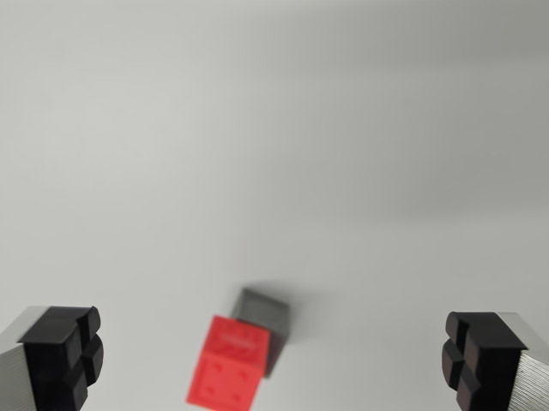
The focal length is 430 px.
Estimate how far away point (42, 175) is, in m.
0.413
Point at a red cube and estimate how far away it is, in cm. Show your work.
Location: (229, 372)
Opposite edges: (200, 357), (262, 376)
Apparent span = sqrt((262 - 200)^2 + (376 - 357)^2) = 65 px
Physical span ≈ 5.3 cm
Depth = focal length * physical span / apparent span = 430 * 5.3 / 65 = 35.1 cm
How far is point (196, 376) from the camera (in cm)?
35.8
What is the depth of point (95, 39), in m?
0.372
